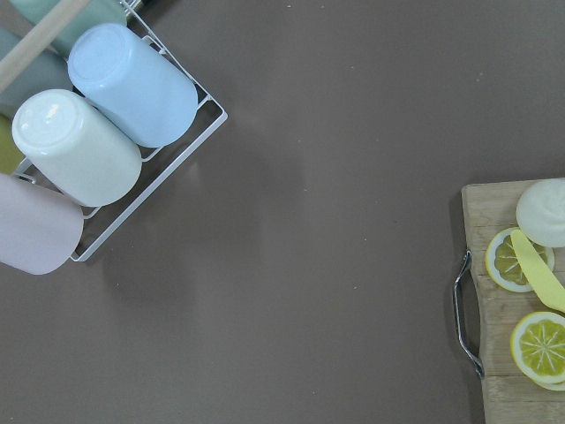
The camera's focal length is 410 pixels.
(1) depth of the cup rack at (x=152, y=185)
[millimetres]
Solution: Roughly 436mm
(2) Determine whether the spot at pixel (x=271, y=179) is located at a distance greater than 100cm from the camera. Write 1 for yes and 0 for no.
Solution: 0
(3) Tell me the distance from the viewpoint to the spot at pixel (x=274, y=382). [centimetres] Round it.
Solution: Roughly 41cm
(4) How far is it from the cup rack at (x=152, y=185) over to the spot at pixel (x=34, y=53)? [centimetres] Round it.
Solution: Roughly 17cm
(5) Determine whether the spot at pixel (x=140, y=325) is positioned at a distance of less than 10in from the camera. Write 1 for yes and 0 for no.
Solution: 0
